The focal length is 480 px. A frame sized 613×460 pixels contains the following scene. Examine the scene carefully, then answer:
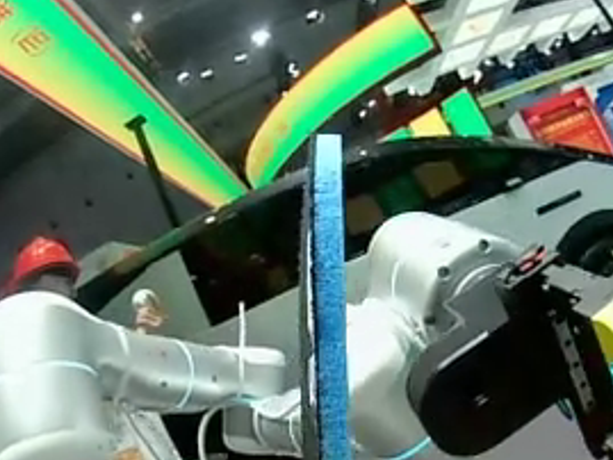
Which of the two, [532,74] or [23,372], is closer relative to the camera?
[23,372]

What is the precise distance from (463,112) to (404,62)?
3.548 feet

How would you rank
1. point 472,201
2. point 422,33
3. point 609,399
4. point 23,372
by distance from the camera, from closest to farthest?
point 609,399 → point 23,372 → point 472,201 → point 422,33

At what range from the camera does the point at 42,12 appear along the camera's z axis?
15.355 feet

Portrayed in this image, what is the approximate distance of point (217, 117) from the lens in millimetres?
6990

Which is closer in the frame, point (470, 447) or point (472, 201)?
point (470, 447)

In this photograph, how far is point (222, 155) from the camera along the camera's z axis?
6.91 m

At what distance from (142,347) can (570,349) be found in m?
0.46

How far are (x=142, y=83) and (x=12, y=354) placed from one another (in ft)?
20.83

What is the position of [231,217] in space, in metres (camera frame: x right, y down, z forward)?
(-0.461, -0.084, 2.953)

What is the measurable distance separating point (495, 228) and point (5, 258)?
20.762 ft

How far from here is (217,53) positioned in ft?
21.61

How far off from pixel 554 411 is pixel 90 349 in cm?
83.4

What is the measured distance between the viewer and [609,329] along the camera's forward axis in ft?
0.45

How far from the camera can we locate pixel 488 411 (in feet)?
0.75

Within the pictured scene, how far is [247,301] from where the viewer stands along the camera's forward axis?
280.2 centimetres

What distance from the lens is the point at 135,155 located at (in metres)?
6.31

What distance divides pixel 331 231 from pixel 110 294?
314.2 centimetres

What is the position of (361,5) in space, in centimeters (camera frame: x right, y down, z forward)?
(75.7, -342.3, 672.6)

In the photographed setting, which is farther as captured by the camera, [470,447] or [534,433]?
[534,433]

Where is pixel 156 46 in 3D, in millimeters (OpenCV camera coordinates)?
(-2033, -2543, 6039)

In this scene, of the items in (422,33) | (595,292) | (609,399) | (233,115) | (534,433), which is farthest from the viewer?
(233,115)

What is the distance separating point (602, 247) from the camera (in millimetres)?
2597
